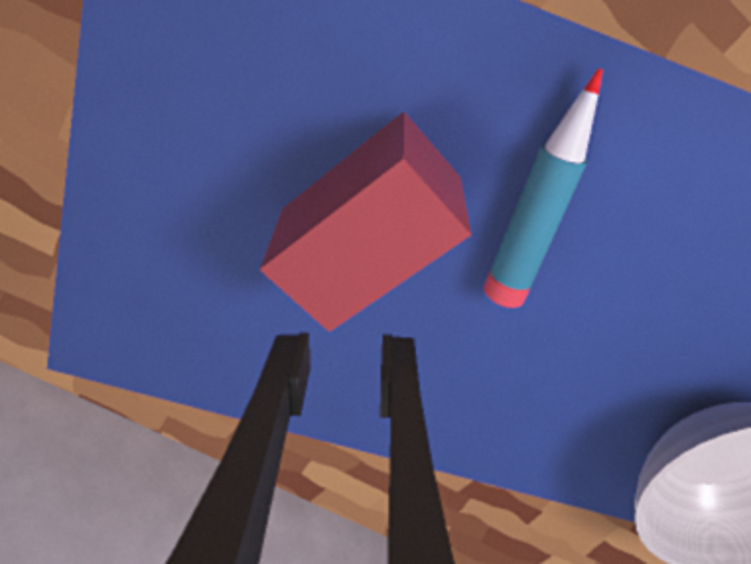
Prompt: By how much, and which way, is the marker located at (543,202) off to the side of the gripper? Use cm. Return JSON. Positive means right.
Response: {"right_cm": 6.4}

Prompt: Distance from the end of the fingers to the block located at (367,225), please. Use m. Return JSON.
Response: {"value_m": 0.075}

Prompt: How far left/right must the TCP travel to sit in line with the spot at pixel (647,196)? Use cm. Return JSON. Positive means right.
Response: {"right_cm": 10.9}

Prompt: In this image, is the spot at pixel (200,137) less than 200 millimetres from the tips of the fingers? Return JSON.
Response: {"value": true}

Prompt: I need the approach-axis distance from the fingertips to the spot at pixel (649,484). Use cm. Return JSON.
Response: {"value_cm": 9.1}

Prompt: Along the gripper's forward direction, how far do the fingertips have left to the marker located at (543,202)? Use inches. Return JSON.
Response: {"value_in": 4.1}

